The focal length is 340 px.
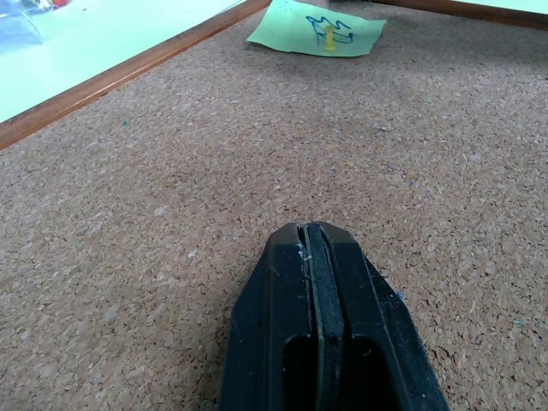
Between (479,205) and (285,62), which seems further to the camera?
(285,62)

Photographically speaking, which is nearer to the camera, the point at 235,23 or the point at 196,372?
the point at 196,372

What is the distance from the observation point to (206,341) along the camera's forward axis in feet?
0.303

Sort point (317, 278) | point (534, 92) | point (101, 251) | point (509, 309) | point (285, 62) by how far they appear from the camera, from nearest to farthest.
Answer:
point (317, 278), point (509, 309), point (101, 251), point (534, 92), point (285, 62)

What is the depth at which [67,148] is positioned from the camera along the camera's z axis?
0.155 metres

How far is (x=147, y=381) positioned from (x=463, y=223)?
0.354 ft

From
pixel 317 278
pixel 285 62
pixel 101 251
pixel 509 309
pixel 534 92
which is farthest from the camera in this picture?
pixel 285 62

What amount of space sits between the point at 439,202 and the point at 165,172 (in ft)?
0.349

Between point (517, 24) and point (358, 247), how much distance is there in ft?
0.724

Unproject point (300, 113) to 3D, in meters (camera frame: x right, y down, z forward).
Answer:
(0.013, -0.045, 0.159)

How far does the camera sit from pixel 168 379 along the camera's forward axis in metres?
0.086

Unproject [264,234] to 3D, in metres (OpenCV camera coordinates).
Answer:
(-0.003, 0.009, 0.115)

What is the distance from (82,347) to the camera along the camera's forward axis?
9.3 cm

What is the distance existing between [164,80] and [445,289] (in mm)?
175

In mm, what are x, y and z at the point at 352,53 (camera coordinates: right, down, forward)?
(46, -91, 196)

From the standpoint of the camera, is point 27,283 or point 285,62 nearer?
point 27,283

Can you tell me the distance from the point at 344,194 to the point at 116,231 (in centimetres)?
8.4

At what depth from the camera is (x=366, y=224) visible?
0.115 m

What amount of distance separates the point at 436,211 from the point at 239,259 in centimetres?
7.0

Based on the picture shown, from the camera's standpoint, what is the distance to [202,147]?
0.484 ft

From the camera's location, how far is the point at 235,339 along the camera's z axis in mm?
61

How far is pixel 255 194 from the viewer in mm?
127

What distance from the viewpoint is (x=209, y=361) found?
0.089 m
